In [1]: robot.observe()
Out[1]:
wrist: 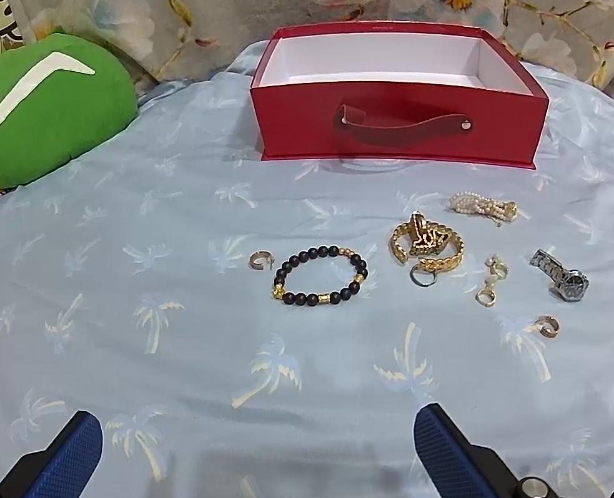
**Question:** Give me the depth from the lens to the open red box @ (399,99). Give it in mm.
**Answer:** Judging by eye, the open red box @ (399,99) is 368mm from the camera.

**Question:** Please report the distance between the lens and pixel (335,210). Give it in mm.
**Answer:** From the viewpoint of this photo, pixel (335,210) is 348mm away.

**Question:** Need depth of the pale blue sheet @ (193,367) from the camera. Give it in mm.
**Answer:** Judging by eye, the pale blue sheet @ (193,367) is 230mm from the camera.

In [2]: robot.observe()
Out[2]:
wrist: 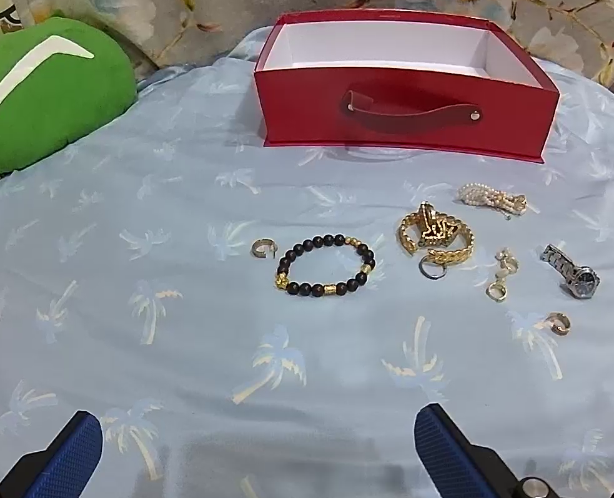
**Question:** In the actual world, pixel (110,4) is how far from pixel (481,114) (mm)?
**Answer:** The 3D distance between pixel (110,4) and pixel (481,114) comes to 616mm.

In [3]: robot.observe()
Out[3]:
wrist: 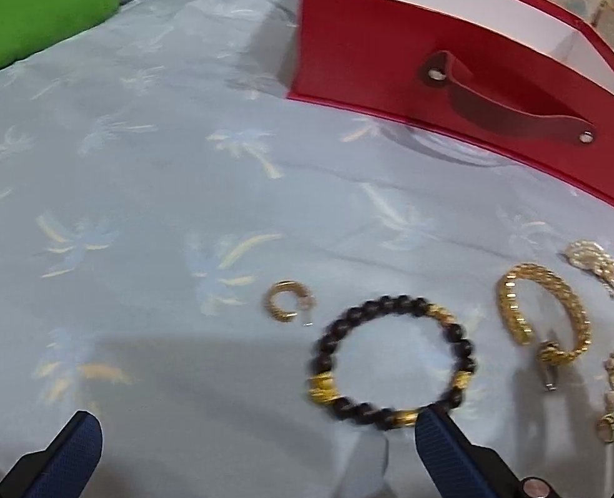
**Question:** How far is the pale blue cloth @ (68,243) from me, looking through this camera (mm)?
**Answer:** The distance from the camera to the pale blue cloth @ (68,243) comes out to 159mm.

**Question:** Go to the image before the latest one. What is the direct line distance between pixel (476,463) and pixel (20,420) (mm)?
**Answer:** The segment joining pixel (476,463) and pixel (20,420) has a length of 258mm.

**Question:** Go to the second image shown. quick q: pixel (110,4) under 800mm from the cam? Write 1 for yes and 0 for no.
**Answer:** 1

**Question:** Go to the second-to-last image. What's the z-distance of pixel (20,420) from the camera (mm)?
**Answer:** Pixel (20,420) has a depth from the camera of 181mm.

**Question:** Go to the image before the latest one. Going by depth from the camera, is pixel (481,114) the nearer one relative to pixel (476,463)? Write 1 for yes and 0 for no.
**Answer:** 0

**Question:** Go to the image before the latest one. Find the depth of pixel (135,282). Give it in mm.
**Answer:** Measured from the camera, pixel (135,282) is 271mm away.

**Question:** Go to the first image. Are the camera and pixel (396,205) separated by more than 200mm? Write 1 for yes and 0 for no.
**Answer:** 1

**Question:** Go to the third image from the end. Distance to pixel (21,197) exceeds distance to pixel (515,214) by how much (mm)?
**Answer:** Along the depth axis, pixel (21,197) lies beyond pixel (515,214) by 137mm.

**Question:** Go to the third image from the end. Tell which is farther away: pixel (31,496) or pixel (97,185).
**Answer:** As for pixel (31,496) and pixel (97,185), the farther away is pixel (97,185).

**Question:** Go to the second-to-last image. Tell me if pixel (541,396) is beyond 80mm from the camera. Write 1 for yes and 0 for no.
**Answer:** 1

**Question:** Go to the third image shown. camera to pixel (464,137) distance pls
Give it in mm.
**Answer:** From the lens, pixel (464,137) is about 269mm away.

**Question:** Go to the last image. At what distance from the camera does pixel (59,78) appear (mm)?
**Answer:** The distance from the camera to pixel (59,78) comes out to 271mm.

